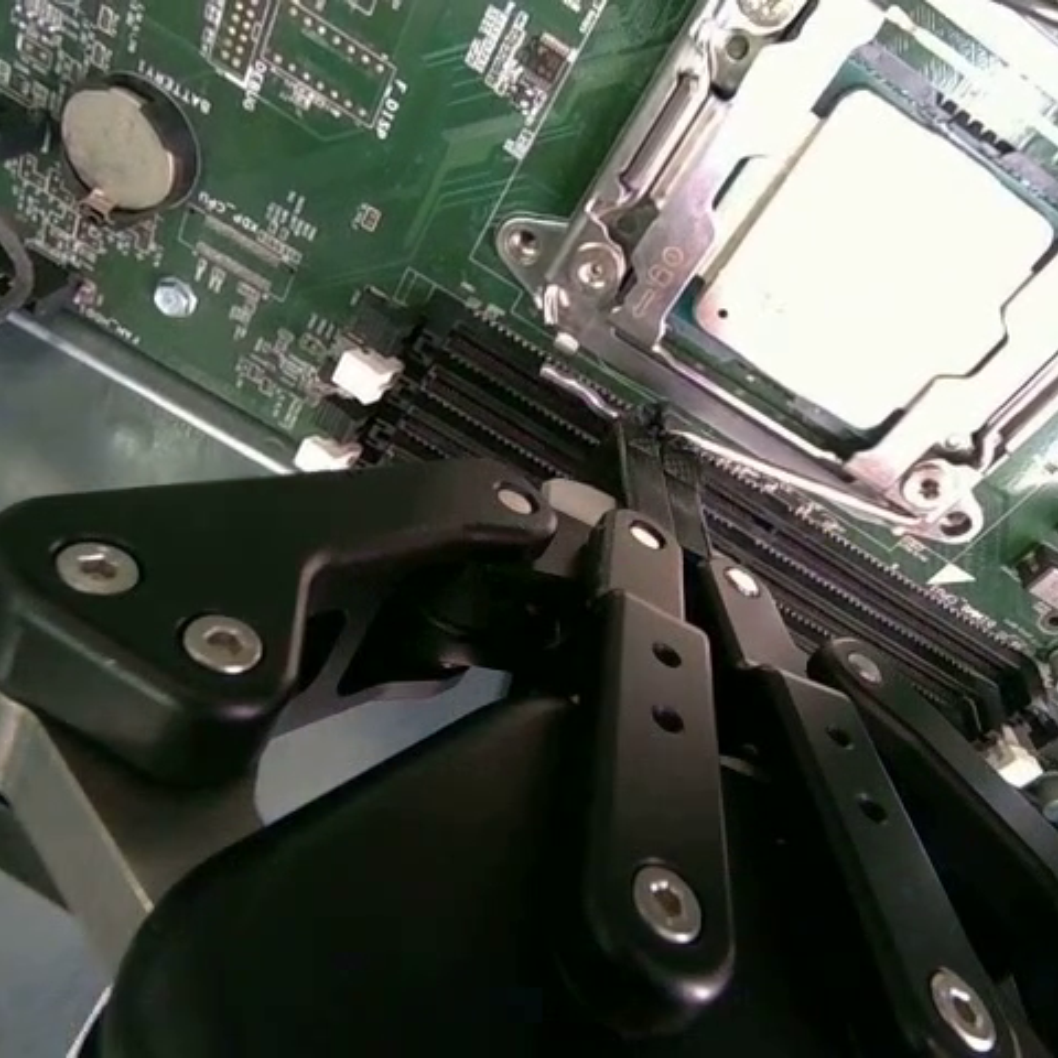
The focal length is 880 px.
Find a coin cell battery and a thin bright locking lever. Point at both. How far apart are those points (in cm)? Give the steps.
Coin cell battery: pixel (122, 137), depth ≈ 14.3 cm
Thin bright locking lever: pixel (567, 380), depth ≈ 15.9 cm
Offset across the image ≈ 8.3 cm
Depth offset = 15.9 - 14.3 = 1.6 cm
Distance = √(offset across the image² + depth offset²) = √(8.3² + 1.6²) = 8.5 cm
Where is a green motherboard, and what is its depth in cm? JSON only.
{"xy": [338, 133], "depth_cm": 14.3}
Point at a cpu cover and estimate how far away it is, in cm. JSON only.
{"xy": [649, 179], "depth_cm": 13.2}
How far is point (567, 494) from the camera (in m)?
0.130
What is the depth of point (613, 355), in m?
0.154
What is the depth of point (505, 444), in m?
0.166
